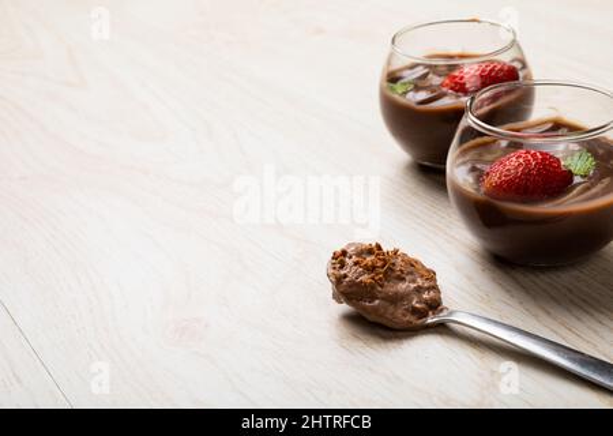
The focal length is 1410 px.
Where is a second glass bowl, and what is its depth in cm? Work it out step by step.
Pixel: (427, 75)
Opposite edges: (394, 136), (484, 21)
Apparent size = sqrt((484 - 394)**2 + (136 - 21)**2) = 146 px
True size ~ 7.2 cm
Depth = focal length * true size / apparent size = 1410 * 7.2 / 146 = 69.5 cm
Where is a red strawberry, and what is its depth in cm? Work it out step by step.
Pixel: (526, 176)
Opposite edges: (481, 181), (571, 173)
Apparent size = sqrt((571 - 481)**2 + (181 - 173)**2) = 90 px
True size ~ 3.8 cm
Depth = focal length * true size / apparent size = 1410 * 3.8 / 90 = 59.5 cm
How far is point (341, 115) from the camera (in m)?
0.768
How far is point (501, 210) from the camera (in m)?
0.600
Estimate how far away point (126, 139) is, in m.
0.768
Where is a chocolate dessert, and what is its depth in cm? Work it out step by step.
Pixel: (442, 100)
Opposite edges: (386, 124), (526, 66)
Apparent size = sqrt((526 - 386)**2 + (124 - 66)**2) = 152 px
True size ~ 7.4 cm
Depth = focal length * true size / apparent size = 1410 * 7.4 / 152 = 68.6 cm
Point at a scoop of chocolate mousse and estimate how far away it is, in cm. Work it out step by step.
Pixel: (384, 285)
Opposite edges: (328, 262), (442, 309)
Apparent size = sqrt((442 - 328)**2 + (309 - 262)**2) = 123 px
True size ~ 5.2 cm
Depth = focal length * true size / apparent size = 1410 * 5.2 / 123 = 59.6 cm
